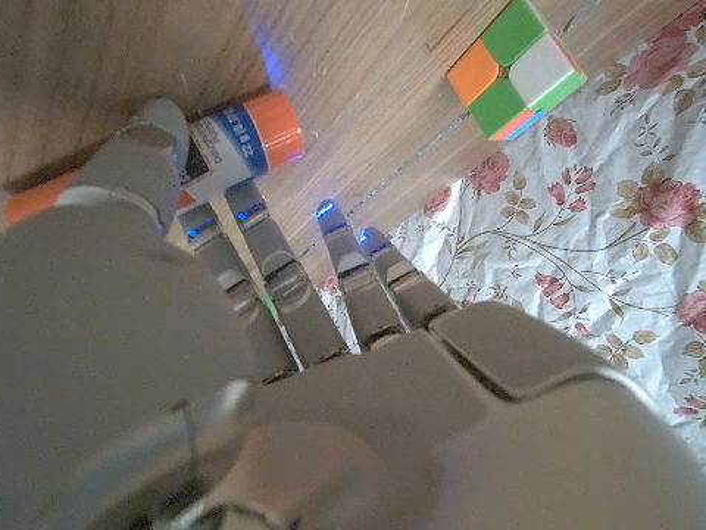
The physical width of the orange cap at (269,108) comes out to 1.6 cm.
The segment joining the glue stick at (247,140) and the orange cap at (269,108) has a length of 1.5 cm.
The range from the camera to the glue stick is 12.7 cm.
